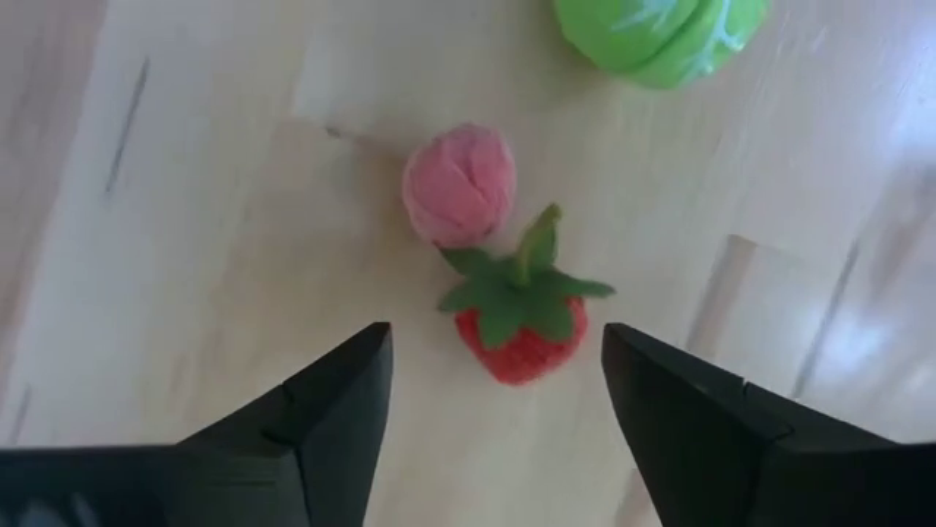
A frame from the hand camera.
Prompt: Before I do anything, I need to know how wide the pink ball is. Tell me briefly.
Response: Something like 2.7 centimeters.

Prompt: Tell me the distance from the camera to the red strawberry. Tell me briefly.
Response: Looks like 11.7 centimeters.

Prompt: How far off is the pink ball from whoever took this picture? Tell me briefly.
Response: It's 10.6 centimeters away.

